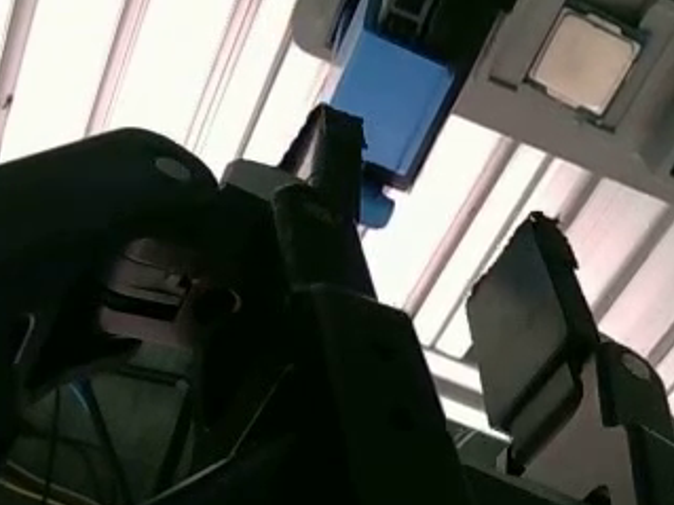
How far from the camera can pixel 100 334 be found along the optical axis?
3.97 inches

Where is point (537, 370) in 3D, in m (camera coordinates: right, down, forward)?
(0.030, 0.018, 0.126)

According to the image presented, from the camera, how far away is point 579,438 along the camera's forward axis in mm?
110

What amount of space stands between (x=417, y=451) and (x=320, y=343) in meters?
0.015

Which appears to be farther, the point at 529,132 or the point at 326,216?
the point at 529,132

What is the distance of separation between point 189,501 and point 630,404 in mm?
64

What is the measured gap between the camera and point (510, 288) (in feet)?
0.476

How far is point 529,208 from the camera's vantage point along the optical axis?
1.197ft

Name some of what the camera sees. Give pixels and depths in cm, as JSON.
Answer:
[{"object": "disk", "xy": [410, 9], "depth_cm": 17.0}]

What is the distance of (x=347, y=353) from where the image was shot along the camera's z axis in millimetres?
85

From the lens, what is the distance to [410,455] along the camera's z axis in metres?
0.076

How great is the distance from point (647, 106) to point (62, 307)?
28.5 centimetres

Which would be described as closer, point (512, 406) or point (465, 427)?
point (512, 406)

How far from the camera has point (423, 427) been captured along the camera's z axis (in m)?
0.080

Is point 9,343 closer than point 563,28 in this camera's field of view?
Yes

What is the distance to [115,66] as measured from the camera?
34.7 cm

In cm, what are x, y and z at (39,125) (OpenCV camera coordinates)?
(-12.7, -5.4, 36.3)
